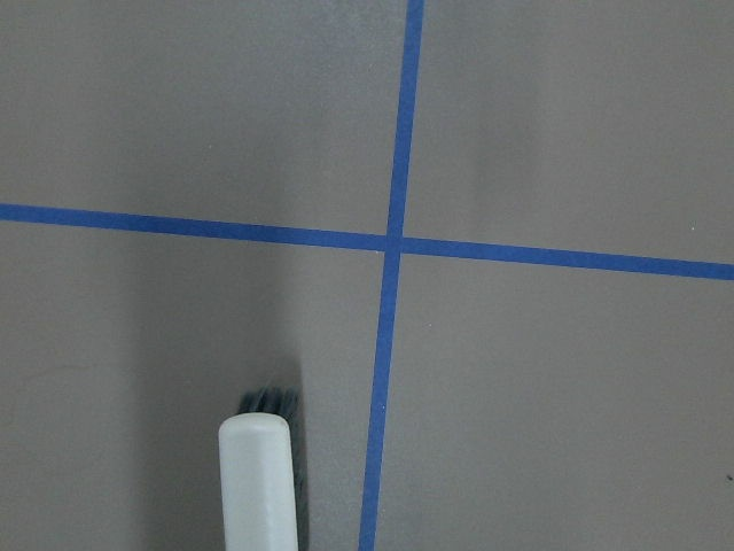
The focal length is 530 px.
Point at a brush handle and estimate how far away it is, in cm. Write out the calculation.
Location: (256, 462)
Edges: (221, 485), (293, 480)
Span in pixels = sqrt((293 - 221)^2 + (485 - 480)^2) = 72 px
True span: about 3.8 cm
Distance from the camera = focal length * true span / span in pixels = 530 * 3.8 / 72 = 28.0 cm
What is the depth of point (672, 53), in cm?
33.0
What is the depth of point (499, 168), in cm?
33.1
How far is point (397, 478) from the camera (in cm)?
34.0
